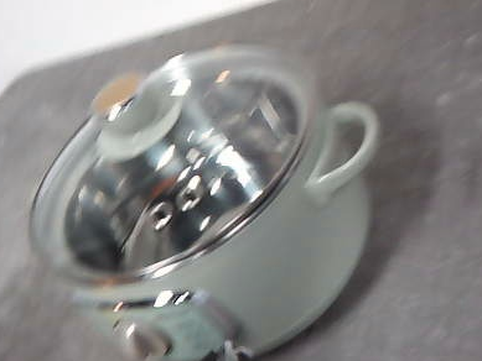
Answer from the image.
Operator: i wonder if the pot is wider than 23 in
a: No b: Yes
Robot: a: No
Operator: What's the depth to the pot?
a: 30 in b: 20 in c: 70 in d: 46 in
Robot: b: 20 in
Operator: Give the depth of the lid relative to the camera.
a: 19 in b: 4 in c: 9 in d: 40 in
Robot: a: 19 in
